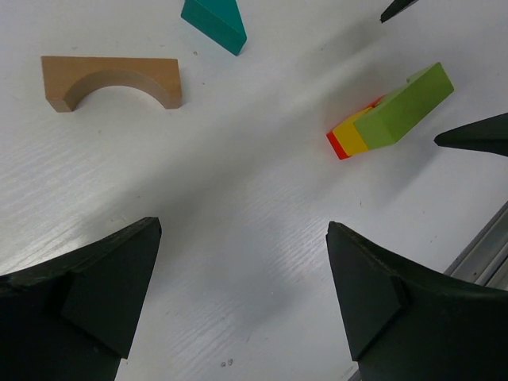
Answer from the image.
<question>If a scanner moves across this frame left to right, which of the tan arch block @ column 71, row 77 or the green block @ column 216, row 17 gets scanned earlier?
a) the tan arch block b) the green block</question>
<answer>a)</answer>
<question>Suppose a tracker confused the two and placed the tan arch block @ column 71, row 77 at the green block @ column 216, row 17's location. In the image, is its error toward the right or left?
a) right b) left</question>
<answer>a)</answer>
